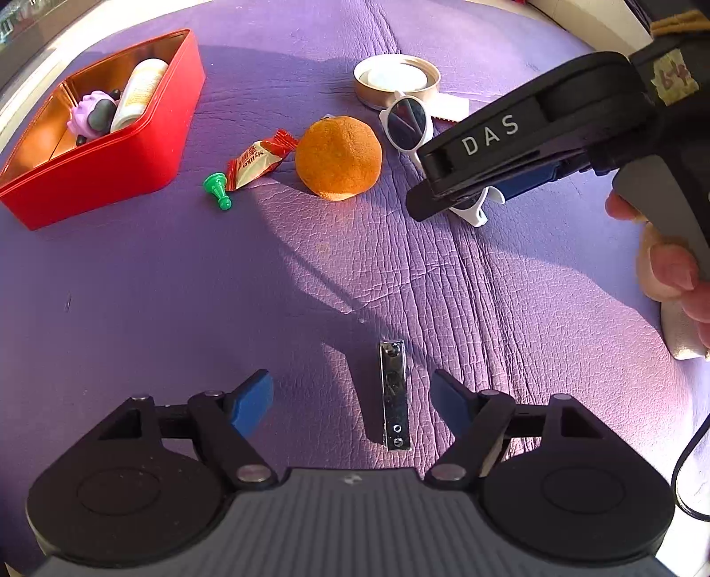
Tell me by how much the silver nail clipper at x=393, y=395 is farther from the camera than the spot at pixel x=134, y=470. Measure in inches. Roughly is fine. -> 4 in
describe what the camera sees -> A gripper is over a wrinkled purple surface scattered with small items, including a red bin, a citrus fruit and sunglasses, while a hand holds another black device on the right.
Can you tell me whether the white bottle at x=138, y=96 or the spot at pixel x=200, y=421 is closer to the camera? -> the spot at pixel x=200, y=421
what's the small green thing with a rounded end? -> It looks like a green plastic game pawn.
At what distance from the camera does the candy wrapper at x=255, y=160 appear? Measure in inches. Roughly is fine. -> 8 in
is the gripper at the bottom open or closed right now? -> open
